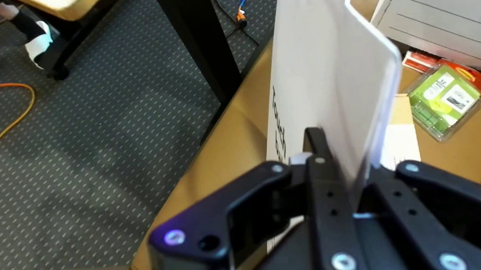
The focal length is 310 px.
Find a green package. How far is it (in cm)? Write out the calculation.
Pixel: (445, 95)
Edges: (419, 124), (461, 76)
Span in the image = sqrt((461 - 419)^2 + (124 - 76)^2) = 64 px
True span ≈ 10.7 cm
Distance = focal length * true span / span in the image = 310 * 10.7 / 64 = 51.8 cm
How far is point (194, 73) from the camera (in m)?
1.166
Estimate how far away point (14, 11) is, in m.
1.220
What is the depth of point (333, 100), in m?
0.134
